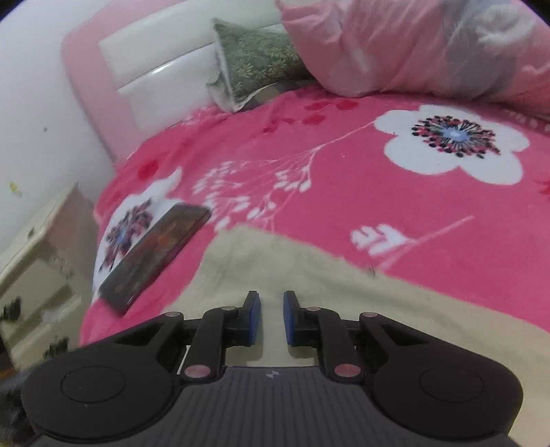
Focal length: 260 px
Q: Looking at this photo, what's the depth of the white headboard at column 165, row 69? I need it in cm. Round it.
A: Close to 57 cm.
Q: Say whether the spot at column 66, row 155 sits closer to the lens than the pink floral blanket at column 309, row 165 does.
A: no
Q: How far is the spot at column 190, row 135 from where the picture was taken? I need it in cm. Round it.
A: Estimated at 50 cm.
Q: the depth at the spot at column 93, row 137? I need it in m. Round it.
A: It's roughly 0.64 m from the lens.
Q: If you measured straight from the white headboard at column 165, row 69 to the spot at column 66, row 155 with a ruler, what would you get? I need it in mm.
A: Roughly 435 mm in a straight line.
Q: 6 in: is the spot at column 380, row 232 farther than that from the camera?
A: yes
